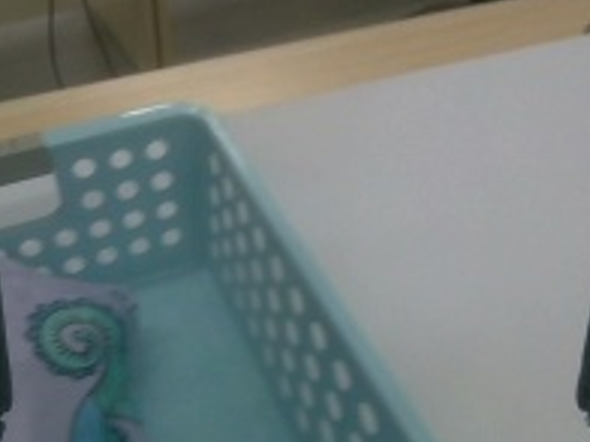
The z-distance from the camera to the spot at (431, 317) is 30.1 centimetres.
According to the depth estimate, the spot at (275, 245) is 21.5 centimetres from the camera.
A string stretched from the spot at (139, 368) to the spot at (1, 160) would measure 10.0 centimetres.
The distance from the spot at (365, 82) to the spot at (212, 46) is 120.4 centimetres.
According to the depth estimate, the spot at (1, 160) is 23.5 centimetres from the camera.
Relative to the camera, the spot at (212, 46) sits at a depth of 161.1 centimetres.
